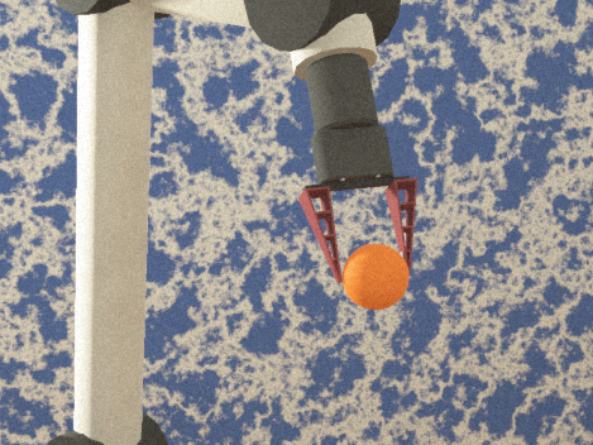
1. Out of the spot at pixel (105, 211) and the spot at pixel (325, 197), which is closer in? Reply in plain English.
The spot at pixel (325, 197) is nearer.
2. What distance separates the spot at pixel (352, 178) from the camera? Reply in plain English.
Around 89.0 centimeters.
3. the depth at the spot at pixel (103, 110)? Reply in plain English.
Its depth is about 103.9 centimeters.
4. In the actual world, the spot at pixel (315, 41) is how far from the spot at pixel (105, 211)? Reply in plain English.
Around 31.7 centimeters, point to point.
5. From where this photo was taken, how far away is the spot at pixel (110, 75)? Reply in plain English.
Maybe 103.1 centimeters.
